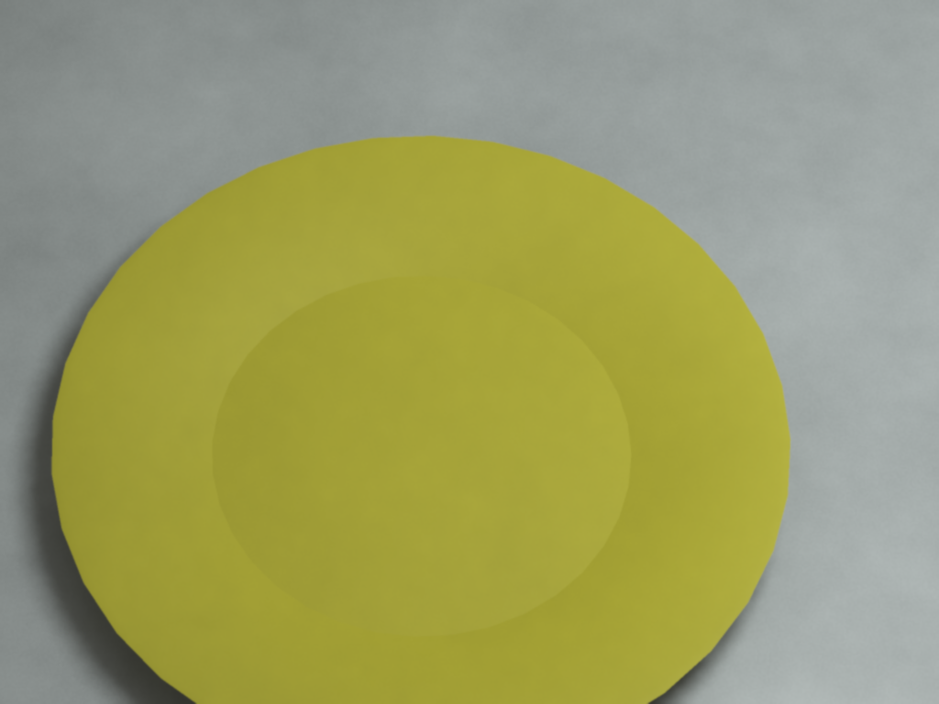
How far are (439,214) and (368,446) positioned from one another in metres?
0.094

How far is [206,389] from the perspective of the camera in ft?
2.858

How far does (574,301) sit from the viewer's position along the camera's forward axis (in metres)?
0.893

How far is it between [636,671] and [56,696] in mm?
182

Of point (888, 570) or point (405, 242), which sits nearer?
point (888, 570)

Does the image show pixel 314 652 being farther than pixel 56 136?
No

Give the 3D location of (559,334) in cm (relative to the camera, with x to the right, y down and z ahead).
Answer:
(3.1, -0.6, 88.9)

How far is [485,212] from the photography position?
90.7 cm

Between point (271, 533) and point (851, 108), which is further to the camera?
point (851, 108)

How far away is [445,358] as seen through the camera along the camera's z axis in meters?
0.882

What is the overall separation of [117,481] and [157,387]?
0.039 metres

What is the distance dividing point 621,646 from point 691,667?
24 mm

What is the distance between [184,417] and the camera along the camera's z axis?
0.863m

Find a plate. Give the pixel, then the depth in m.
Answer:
(421,436), 0.865 m

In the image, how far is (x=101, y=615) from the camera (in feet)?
2.727

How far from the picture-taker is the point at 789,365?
889mm

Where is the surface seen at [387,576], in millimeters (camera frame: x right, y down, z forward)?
(-26, 72, 837)

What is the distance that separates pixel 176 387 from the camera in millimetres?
868
